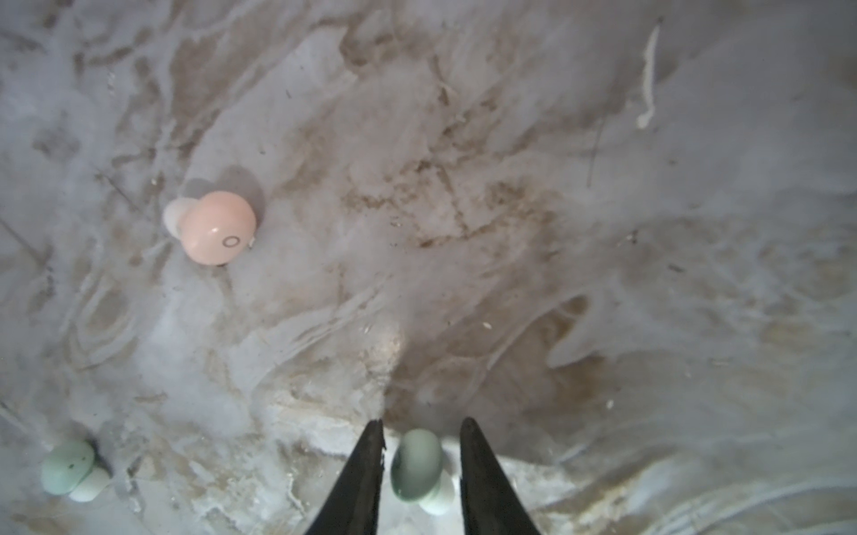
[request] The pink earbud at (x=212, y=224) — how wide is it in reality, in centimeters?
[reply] 2.0 centimeters
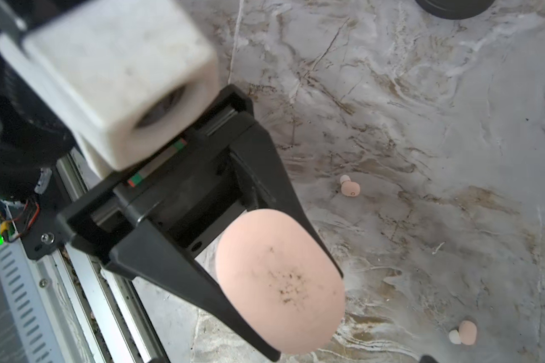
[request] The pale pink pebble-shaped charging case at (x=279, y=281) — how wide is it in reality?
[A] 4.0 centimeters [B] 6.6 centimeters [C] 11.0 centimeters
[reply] A
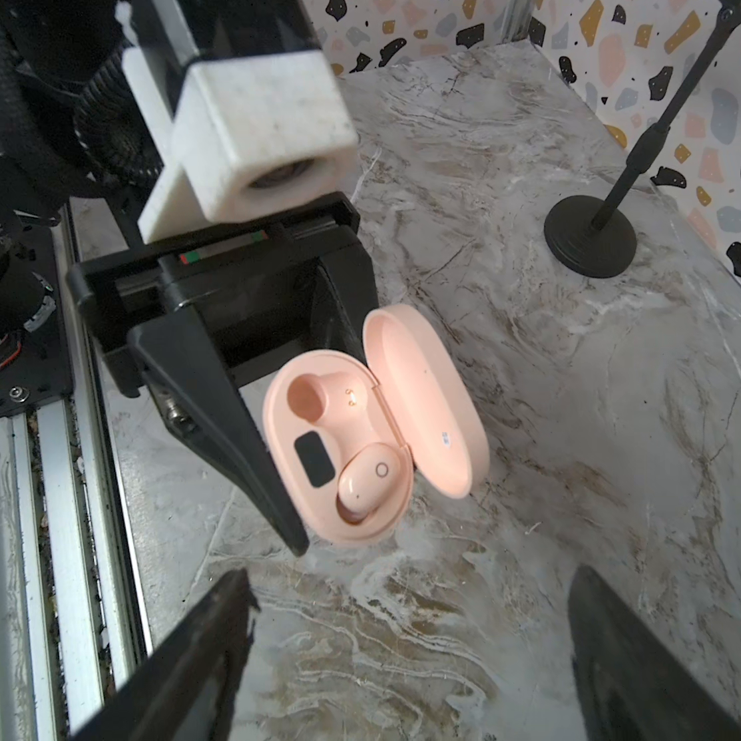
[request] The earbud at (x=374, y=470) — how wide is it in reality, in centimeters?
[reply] 1.5 centimeters
